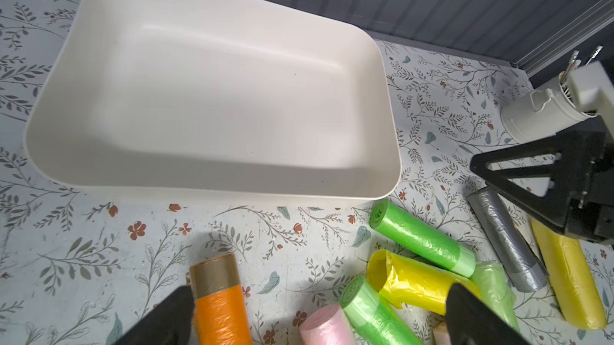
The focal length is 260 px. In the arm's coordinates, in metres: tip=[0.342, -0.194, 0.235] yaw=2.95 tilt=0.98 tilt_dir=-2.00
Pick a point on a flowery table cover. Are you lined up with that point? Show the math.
Flowery table cover: at (68, 263)
Where the gripper would land if it went straight down: (252, 294)
Offset right in the image ≈ -0.173 m
Offset up in the image ≈ 0.026 m
Image right, in the arm's axes = (cos(yaw), sin(yaw)) = (cos(2.95), sin(2.95)) = (-0.982, 0.190)
Image up, in the arm's axes = (-sin(yaw), cos(yaw)) = (-0.190, -0.982)
Move = offset right × image right + offset up × image up = -0.173 × (-0.982, 0.190) + 0.026 × (-0.190, -0.982) = (0.165, -0.058) m
Goal = tip + move = (0.342, -0.194) + (0.165, -0.058) = (0.507, -0.252) m
Distance to move = √(0.165² + (-0.058)²) = 0.175 m
Lined up (within 0.02 m)? 0.175 ≥ 0.02, so no
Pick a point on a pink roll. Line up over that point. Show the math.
Pink roll: at (326, 332)
Where the gripper would land if it went straight down: (252, 294)
Offset right in the image ≈ 0.067 m
Offset up in the image ≈ -0.031 m
Image right, in the arm's axes = (cos(yaw), sin(yaw)) = (cos(2.95), sin(2.95)) = (-0.982, 0.190)
Image up, in the arm's axes = (-sin(yaw), cos(yaw)) = (-0.190, -0.982)
Move = offset right × image right + offset up × image up = 0.067 × (-0.982, 0.190) + (-0.031) × (-0.190, -0.982) = (-0.060, 0.043) m
Goal = tip + move = (0.342, -0.194) + (-0.060, 0.043) = (0.282, -0.151) m
Distance to move = √((-0.060)² + 0.043²) = 0.074 m
Lined up already (within 0.02 m)? 0.074 ≥ 0.02, so no
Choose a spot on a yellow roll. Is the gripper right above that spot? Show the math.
Yellow roll: at (405, 280)
Where the gripper would land if it went straight down: (252, 294)
Offset right in the image ≈ 0.163 m
Offset up in the image ≈ 0.012 m
Image right, in the arm's axes = (cos(yaw), sin(yaw)) = (cos(2.95), sin(2.95)) = (-0.982, 0.190)
Image up, in the arm's axes = (-sin(yaw), cos(yaw)) = (-0.190, -0.982)
Move = offset right × image right + offset up × image up = 0.163 × (-0.982, 0.190) + 0.012 × (-0.190, -0.982) = (-0.162, 0.019) m
Goal = tip + move = (0.342, -0.194) + (-0.162, 0.019) = (0.180, -0.175) m
Distance to move = √((-0.162)² + 0.019²) = 0.163 m
Lined up (within 0.02 m)? 0.163 ≥ 0.02, so no
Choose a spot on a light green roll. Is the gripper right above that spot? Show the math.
Light green roll: at (375, 320)
Where the gripper would land if it went straight down: (252, 294)
Offset right in the image ≈ 0.125 m
Offset up in the image ≈ -0.024 m
Image right, in the arm's axes = (cos(yaw), sin(yaw)) = (cos(2.95), sin(2.95)) = (-0.982, 0.190)
Image up, in the arm's axes = (-sin(yaw), cos(yaw)) = (-0.190, -0.982)
Move = offset right × image right + offset up × image up = 0.125 × (-0.982, 0.190) + (-0.024) × (-0.190, -0.982) = (-0.118, 0.047) m
Goal = tip + move = (0.342, -0.194) + (-0.118, 0.047) = (0.224, -0.147) m
Distance to move = √((-0.118)² + 0.047²) = 0.127 m
Lined up (within 0.02 m)? 0.127 ≥ 0.02, so no
